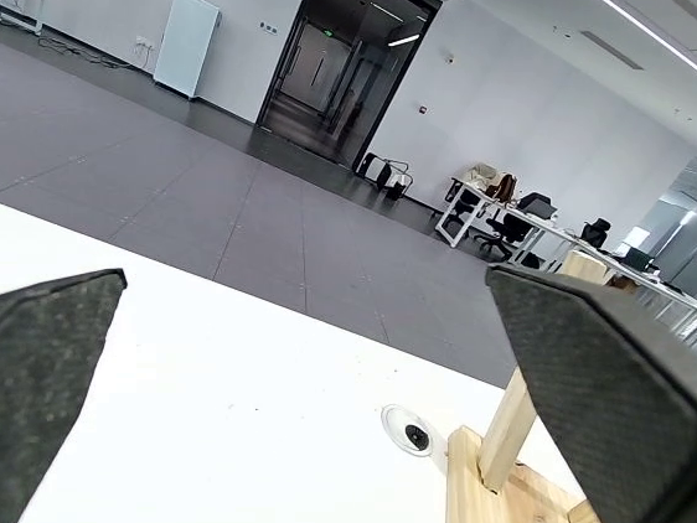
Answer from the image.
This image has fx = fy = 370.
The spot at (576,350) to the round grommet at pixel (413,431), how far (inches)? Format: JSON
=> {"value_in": 14.3}
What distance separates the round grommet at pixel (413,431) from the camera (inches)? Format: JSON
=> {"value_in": 15.4}
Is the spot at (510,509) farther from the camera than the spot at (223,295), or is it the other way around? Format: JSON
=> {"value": "spot at (223,295)"}
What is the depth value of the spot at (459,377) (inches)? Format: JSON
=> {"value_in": 21.2}
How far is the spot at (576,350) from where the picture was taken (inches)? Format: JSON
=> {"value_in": 2.6}
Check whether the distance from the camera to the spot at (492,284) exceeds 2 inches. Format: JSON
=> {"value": true}
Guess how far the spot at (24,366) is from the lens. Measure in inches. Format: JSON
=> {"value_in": 2.3}
